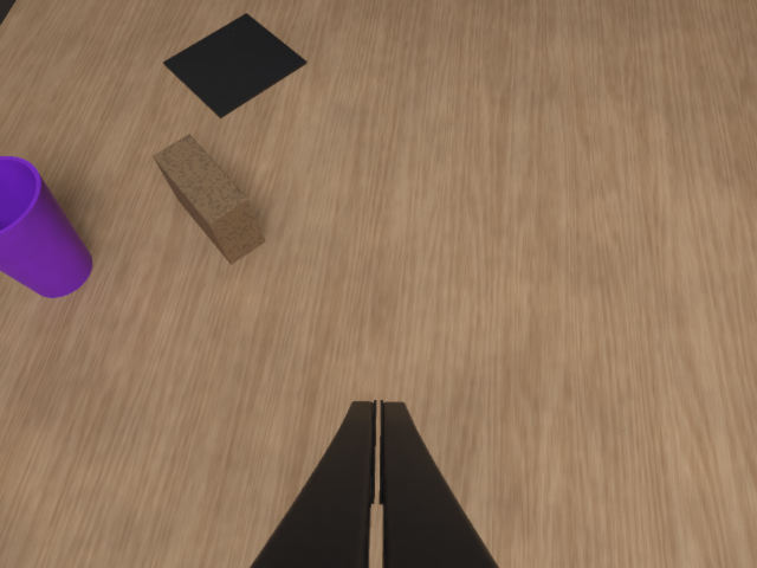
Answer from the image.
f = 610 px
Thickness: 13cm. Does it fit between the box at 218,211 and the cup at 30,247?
no
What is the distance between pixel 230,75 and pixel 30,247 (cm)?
25cm
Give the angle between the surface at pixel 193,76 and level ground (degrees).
0 degrees
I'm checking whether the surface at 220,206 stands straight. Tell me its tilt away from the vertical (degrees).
89 degrees
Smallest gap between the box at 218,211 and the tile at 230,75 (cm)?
7cm
